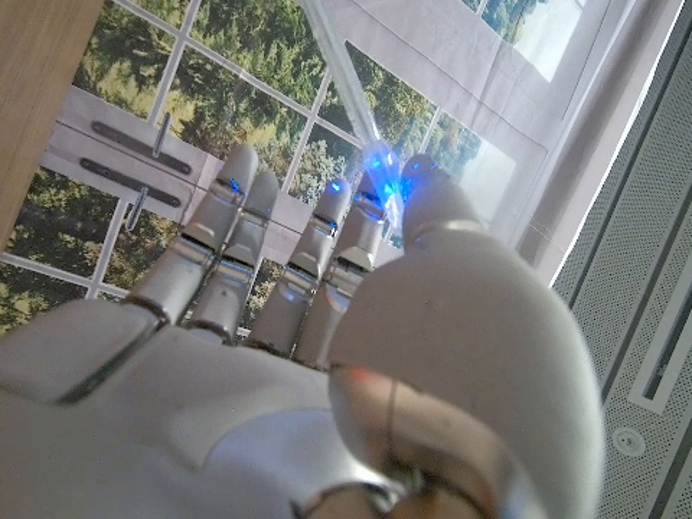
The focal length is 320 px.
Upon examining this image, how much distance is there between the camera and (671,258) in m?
1.15

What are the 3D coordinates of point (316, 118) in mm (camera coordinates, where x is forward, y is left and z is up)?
(497, 48, 198)

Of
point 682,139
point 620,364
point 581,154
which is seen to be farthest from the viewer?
point 682,139

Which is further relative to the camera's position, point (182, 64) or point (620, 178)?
point (620, 178)

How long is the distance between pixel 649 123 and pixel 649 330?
74.2cm

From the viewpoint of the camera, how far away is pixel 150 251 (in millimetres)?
425

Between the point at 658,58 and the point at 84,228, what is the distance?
1.05 m

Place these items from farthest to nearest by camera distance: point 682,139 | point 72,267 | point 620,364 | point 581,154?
point 682,139, point 620,364, point 581,154, point 72,267

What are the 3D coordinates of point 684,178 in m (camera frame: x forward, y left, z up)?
(1.215, -1.105, 0.246)

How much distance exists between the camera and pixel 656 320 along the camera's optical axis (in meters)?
1.12

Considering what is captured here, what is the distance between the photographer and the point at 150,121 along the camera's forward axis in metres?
0.41

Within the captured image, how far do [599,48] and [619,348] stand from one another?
892 millimetres

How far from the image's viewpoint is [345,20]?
492 mm

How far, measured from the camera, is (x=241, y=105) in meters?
0.45

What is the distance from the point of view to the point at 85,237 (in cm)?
39.0

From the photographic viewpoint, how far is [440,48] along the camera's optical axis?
56.0cm

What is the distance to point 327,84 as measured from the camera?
49.6 centimetres

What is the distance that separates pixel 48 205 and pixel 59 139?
7.8 cm

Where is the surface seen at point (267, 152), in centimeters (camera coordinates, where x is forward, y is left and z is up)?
(47.4, 11.9, 14.7)

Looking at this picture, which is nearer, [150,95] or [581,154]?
[150,95]

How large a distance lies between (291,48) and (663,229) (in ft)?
4.42

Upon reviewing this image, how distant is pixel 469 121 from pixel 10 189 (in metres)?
0.67

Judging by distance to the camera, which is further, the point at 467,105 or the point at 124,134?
the point at 467,105
